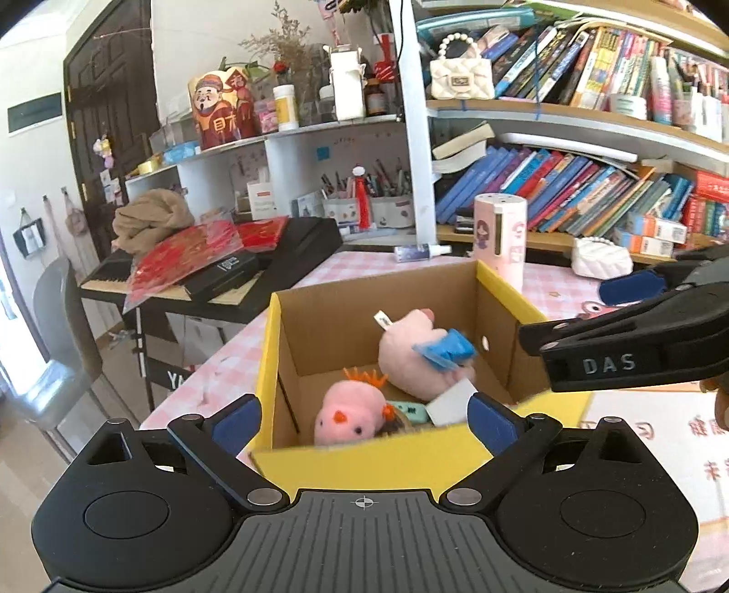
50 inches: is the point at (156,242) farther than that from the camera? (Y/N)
N
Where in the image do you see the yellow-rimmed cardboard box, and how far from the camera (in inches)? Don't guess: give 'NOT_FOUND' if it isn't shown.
(364,460), 7.2 inches
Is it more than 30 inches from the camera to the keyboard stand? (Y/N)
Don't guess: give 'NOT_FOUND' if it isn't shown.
Y
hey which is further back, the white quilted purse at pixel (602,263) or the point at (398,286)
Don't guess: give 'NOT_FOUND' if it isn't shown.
The white quilted purse at pixel (602,263) is deeper.
